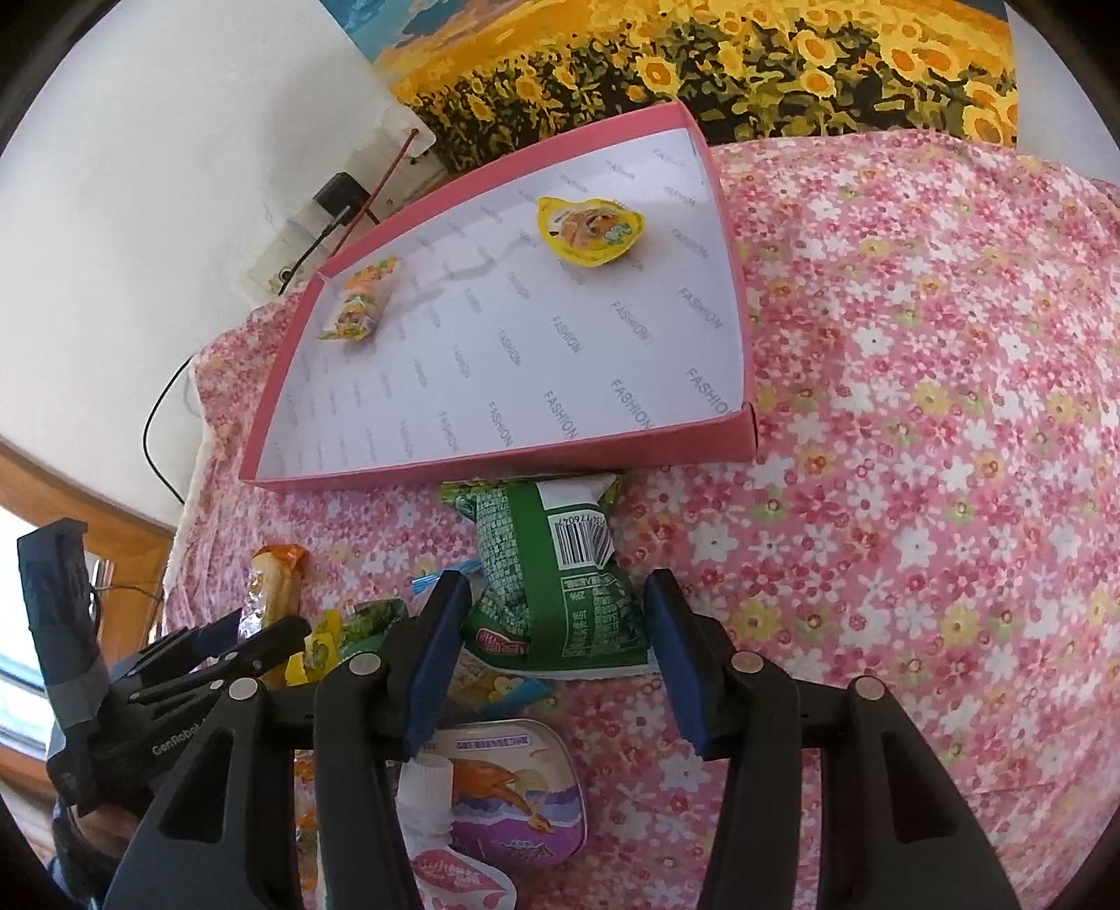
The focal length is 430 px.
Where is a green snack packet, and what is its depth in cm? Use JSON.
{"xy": [553, 581], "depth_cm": 10.4}
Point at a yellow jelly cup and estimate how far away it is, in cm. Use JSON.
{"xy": [586, 229], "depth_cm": 15.4}
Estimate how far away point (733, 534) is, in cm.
11.3
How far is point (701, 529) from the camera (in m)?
0.118
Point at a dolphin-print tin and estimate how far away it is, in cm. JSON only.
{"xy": [519, 778], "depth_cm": 9.5}
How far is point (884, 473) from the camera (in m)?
0.098
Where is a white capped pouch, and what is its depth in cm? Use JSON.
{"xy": [434, 792], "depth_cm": 9.1}
